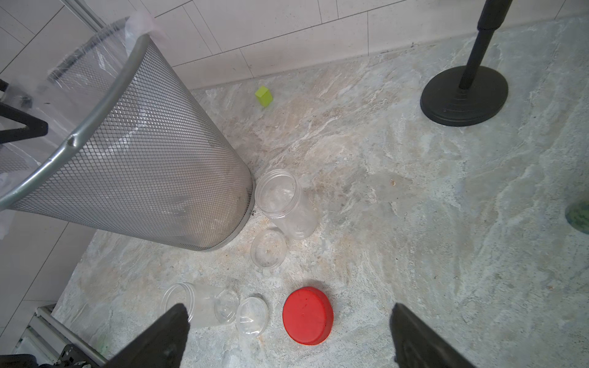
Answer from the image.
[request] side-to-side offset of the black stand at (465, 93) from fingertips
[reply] Maybe 29.2 cm to the right.
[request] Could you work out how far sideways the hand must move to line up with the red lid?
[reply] Close to 3.0 cm to the right.
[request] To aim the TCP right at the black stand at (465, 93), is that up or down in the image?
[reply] It has to go up to point at the black stand at (465, 93).
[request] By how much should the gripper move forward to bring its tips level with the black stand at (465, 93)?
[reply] It's 31.2 cm.
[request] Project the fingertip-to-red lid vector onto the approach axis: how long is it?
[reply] Something like 12.9 cm.
